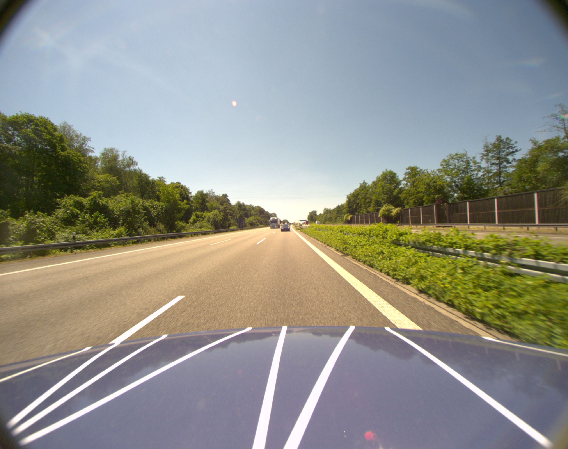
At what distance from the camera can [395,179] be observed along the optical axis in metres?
48.4

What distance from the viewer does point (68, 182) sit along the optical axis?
108ft

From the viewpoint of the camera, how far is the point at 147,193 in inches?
2196

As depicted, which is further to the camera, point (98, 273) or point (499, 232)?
point (499, 232)

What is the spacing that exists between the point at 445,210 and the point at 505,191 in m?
7.04

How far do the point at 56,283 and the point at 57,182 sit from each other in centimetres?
3772

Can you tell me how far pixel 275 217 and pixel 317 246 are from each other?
198ft

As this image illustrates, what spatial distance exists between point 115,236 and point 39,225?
4.77 metres

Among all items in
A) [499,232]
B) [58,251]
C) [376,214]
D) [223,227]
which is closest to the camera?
[58,251]

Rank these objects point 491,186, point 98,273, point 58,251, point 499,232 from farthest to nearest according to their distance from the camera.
point 491,186
point 499,232
point 58,251
point 98,273

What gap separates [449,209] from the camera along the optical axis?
30903 millimetres

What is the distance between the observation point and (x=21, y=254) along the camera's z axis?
32.8ft

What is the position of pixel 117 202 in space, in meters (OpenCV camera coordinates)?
(-21.20, -3.07, 25.28)

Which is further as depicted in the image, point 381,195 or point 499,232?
point 381,195

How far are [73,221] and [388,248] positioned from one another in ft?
85.1

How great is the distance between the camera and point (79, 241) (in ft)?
50.7

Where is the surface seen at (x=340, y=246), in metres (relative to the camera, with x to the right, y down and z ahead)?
(2.97, 1.06, 10.66)

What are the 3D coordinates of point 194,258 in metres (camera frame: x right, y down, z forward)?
(-4.50, 1.59, 9.92)

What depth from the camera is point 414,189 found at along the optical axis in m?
41.8

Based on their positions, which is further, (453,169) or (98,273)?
(453,169)

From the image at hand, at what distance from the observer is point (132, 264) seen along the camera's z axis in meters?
8.81

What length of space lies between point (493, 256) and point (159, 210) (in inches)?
1288

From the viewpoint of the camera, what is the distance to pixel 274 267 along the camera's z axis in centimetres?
759
